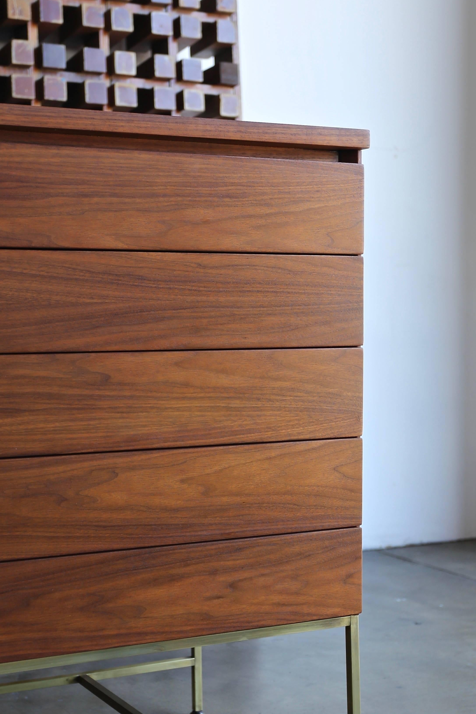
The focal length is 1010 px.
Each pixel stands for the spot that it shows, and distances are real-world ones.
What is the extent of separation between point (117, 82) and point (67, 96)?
15 cm

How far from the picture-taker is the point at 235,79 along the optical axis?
2877 mm

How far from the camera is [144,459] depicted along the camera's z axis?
152cm

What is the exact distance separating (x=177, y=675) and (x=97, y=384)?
128cm

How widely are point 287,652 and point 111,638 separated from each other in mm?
1273

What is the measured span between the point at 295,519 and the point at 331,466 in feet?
0.36

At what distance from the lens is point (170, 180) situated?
1543 mm

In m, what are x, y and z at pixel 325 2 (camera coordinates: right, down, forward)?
(0.32, -1.29, 3.76)

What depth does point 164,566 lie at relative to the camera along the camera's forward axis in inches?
60.7

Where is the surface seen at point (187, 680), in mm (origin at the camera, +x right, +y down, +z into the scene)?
(-125, 802, 2468)

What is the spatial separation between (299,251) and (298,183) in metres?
0.11

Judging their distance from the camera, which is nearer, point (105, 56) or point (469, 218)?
point (105, 56)

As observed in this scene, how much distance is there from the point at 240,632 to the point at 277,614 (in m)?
0.07

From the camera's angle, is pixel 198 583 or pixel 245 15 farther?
pixel 245 15

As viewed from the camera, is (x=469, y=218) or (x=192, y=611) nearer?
(x=192, y=611)

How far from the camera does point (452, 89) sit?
4.07 m

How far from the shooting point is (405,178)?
3980 mm

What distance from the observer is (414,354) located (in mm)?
4009

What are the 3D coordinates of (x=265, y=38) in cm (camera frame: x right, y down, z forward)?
(9, -113, 366)

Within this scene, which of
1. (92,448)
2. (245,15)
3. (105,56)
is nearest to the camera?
(92,448)

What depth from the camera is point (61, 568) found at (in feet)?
4.82

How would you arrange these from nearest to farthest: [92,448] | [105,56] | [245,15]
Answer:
[92,448]
[105,56]
[245,15]

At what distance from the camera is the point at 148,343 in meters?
1.52
